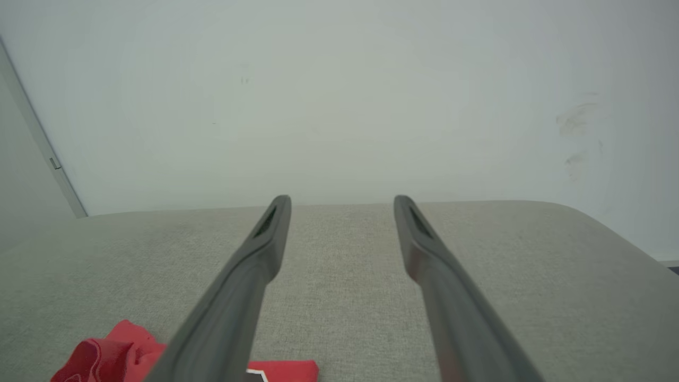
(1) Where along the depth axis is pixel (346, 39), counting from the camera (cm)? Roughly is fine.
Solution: Roughly 55 cm.
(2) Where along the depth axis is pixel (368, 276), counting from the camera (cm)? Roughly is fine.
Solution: Roughly 31 cm.
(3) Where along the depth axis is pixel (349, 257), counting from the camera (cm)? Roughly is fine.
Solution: Roughly 34 cm.
